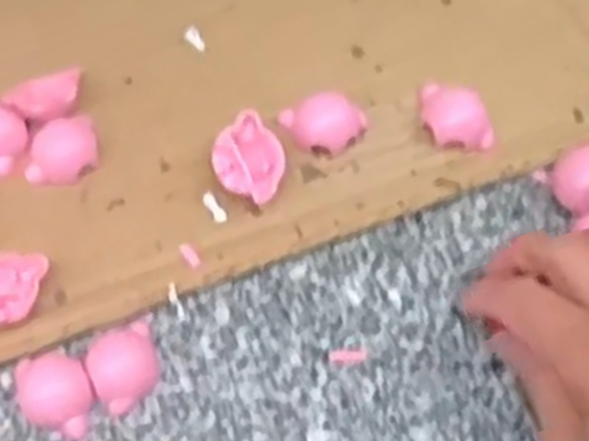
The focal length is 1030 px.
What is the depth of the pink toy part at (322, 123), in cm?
43.6
